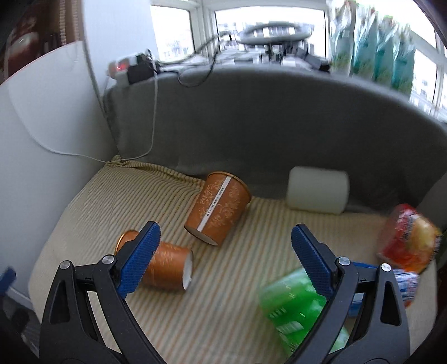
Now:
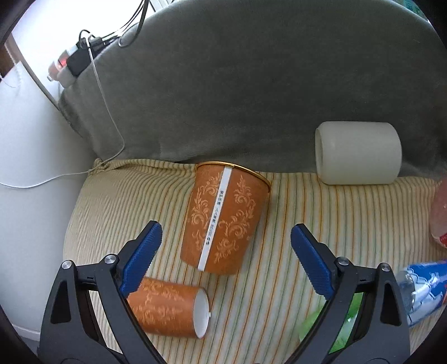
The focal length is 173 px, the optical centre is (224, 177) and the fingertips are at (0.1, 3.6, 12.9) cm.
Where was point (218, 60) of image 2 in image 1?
[239, 113]
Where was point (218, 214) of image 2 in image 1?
[218, 200]
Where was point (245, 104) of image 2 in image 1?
[247, 146]
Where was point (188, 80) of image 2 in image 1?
[215, 122]
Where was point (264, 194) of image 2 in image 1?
[246, 201]
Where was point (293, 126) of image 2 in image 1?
[275, 167]
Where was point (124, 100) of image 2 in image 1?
[165, 120]
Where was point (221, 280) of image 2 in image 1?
[208, 247]
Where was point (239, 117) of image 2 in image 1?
[241, 154]
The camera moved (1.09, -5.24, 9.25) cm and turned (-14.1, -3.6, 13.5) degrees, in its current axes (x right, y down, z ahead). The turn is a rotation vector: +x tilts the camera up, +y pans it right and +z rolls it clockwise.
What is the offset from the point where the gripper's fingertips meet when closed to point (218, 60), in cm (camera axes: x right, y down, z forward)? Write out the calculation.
In image 1: (239, 113)
Lens distortion: too large to triangulate
Depth by eye ≈ 13.4 cm
Right of the camera ≈ -0.5 cm
Down from the camera ≈ -10.9 cm
From the fingertips = (right, down, depth) − fingertips = (-0.5, -10.9, 13.4) − (0.1, 3.6, 12.9) = (-0.6, -14.5, 0.5) cm
Between the fingers? no
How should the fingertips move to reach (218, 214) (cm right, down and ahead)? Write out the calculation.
In image 1: (218, 200)
Lens distortion: small
Corrected for the turn = (218, 200) rotated by (14.1, 3.6, -13.5) degrees = (229, 157)
Parallax in y = 157 − 214 = -57 px
Pixels from centre = 157 − 177 = -20 px
Depth = (focal length × move down − pixels from centre × move ahead) ÷ parallax = (173 × (-5.24) − (-20) × 9.25) ÷ (-57) = (-906.52 − (-185)) ÷ (-57) = -721.52 ÷ (-57) = 12.7 cm
Right of the camera = (x − centre x) × depth ÷ focal length = (218 − 224) × 12.7 ÷ 173 = -0.4 cm
Down from the camera = (y − centre y) × depth ÷ focal length = (214 − 177) × 12.7 ÷ 173 = 2.7 cm
From the fingertips = (right, down, depth) − fingertips = (-0.4, 2.7, 12.7) − (0.1, 3.6, 12.9) = (-0.5, -0.9, -0.2) cm
Between the fingers? yes
